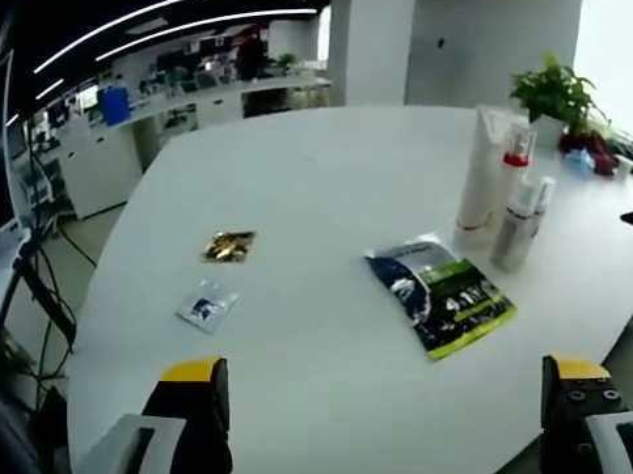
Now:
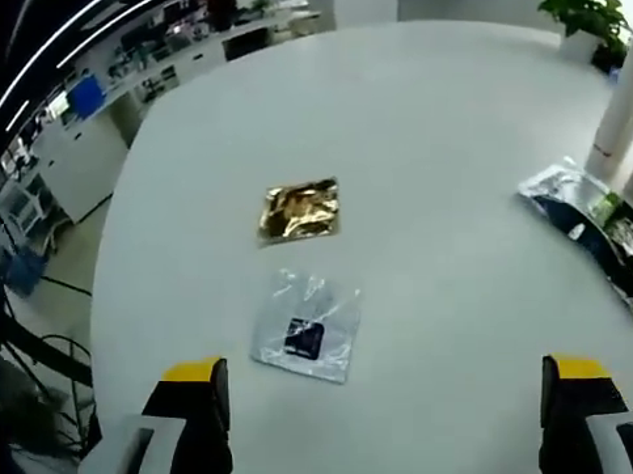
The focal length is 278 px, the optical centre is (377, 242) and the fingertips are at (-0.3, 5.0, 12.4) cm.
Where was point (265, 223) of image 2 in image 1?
[208, 250]
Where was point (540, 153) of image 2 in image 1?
[416, 227]
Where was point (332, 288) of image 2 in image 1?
[226, 290]
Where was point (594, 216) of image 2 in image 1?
[425, 275]
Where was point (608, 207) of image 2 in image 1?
[450, 270]
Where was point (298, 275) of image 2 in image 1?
[210, 282]
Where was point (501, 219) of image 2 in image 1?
[343, 270]
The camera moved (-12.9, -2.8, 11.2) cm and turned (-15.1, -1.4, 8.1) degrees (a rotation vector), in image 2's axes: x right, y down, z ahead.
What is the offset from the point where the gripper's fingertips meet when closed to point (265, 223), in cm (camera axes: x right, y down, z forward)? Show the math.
Match in image 1: (208, 250)
Lens distortion: too large to triangulate
Depth ≈ 21.1 cm
Right of the camera ≈ -9.0 cm
Down from the camera ≈ -1.6 cm
Offset = (right, down, depth) - fingertips = (-9.0, -1.6, 21.1) - (-0.3, 5.0, 12.4) = (-8.7, -6.6, 8.7) cm
If I closed now, would that point be between the fingertips? no
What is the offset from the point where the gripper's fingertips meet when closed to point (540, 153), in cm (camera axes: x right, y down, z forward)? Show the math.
Match in image 1: (416, 227)
Lens distortion: too large to triangulate
Depth ≈ 25.3 cm
Right of the camera ≈ 17.8 cm
Down from the camera ≈ -9.7 cm
Offset = (right, down, depth) - fingertips = (17.8, -9.7, 25.3) - (-0.3, 5.0, 12.4) = (18.1, -14.7, 12.9) cm
If I closed now, would that point be between the fingertips? no
